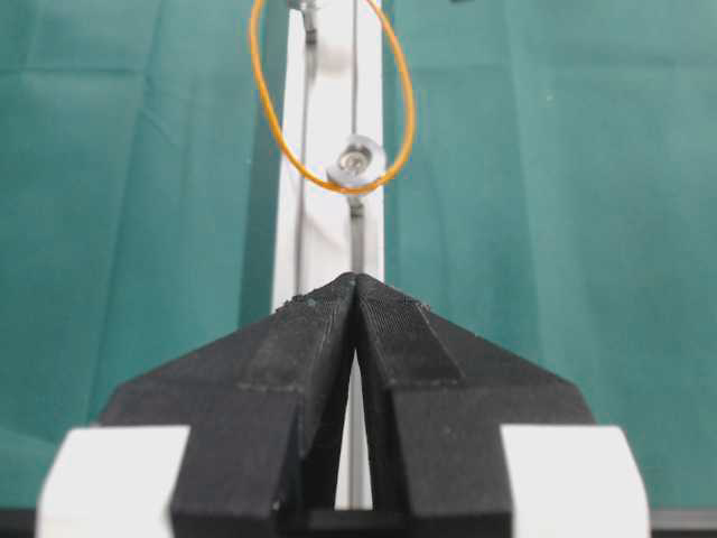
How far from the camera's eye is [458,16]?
49.9 cm

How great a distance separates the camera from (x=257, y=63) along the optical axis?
0.478m

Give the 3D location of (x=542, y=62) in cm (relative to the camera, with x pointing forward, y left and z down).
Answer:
(47.8, -13.2, -13.6)

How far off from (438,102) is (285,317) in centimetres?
39.5

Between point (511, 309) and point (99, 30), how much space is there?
1.119ft

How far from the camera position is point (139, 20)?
1.645ft

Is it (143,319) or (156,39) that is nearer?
(143,319)

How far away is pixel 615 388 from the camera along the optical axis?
371mm

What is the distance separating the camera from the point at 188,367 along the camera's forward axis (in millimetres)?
68

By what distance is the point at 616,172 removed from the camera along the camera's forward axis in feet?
1.428

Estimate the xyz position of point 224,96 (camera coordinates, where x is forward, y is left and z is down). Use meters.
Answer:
(0.467, 0.079, -0.110)

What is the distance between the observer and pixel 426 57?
18.93 inches

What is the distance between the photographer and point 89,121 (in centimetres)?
45.8

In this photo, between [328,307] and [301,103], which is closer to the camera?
[328,307]

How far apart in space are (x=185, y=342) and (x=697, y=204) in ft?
1.015

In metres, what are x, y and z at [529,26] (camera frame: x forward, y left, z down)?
(0.493, -0.127, -0.165)

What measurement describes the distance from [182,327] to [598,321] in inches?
8.98

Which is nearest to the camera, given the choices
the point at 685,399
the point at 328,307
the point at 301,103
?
the point at 328,307

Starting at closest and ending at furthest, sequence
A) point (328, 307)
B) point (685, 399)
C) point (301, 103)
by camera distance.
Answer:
1. point (328, 307)
2. point (685, 399)
3. point (301, 103)

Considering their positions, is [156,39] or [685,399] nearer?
[685,399]

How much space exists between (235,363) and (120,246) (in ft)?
1.198

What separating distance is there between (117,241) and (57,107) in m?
0.116

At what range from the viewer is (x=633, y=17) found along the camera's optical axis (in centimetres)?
49.4
